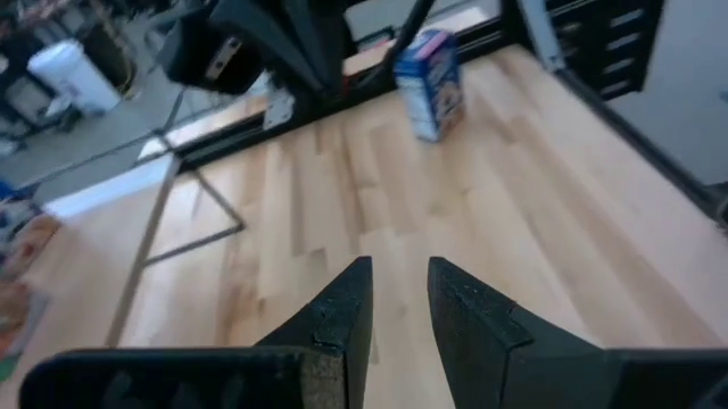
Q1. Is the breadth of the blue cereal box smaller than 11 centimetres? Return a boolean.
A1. true

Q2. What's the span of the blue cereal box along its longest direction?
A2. 13.5 centimetres

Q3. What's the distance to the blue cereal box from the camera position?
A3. 42.8 centimetres

